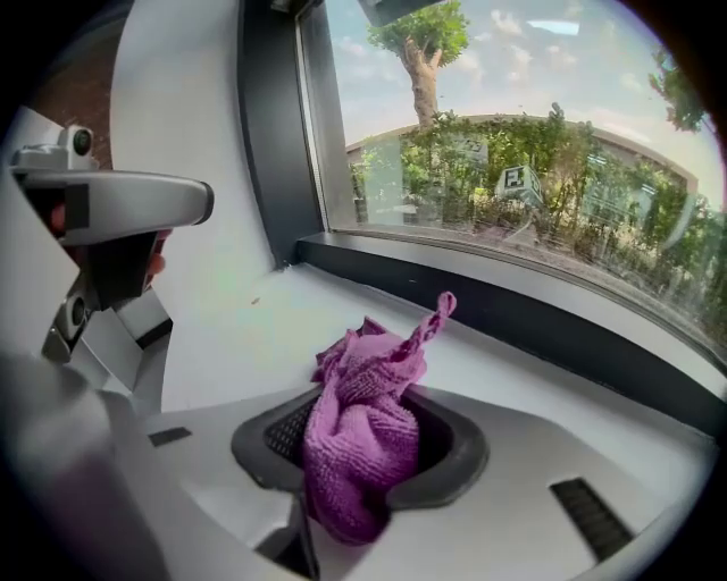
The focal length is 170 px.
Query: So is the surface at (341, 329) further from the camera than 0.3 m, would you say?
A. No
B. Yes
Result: A
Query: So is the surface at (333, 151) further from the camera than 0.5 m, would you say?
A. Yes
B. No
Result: B
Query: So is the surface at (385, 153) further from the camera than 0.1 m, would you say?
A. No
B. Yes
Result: B
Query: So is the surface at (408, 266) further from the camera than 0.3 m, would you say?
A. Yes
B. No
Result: B
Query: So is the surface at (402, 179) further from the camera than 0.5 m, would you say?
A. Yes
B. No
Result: B
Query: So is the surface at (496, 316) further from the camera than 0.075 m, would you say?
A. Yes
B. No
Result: A
